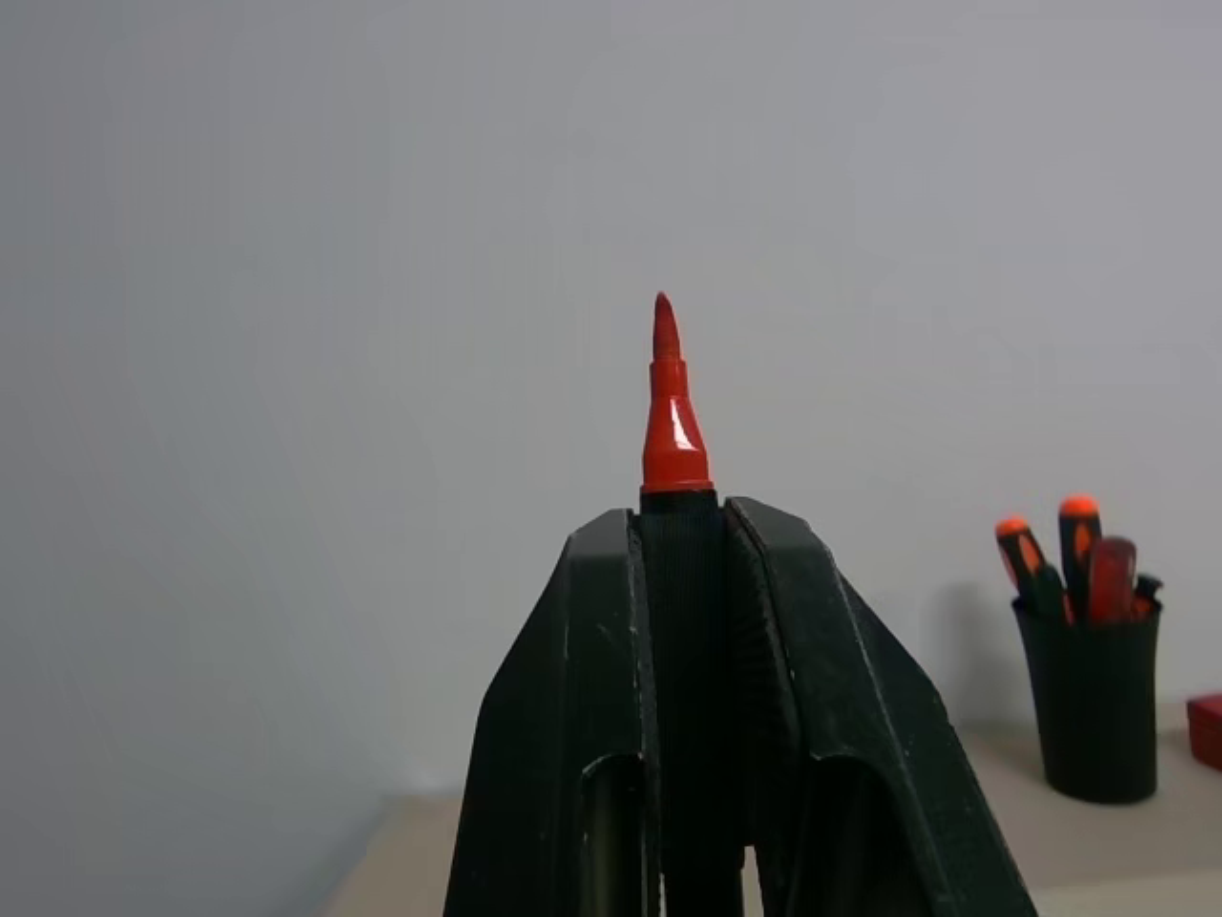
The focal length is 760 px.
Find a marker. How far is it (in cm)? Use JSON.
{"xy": [1079, 526], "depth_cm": 47.1}
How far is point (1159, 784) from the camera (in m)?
0.466
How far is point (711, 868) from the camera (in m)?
0.083
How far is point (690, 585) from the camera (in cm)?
8.9
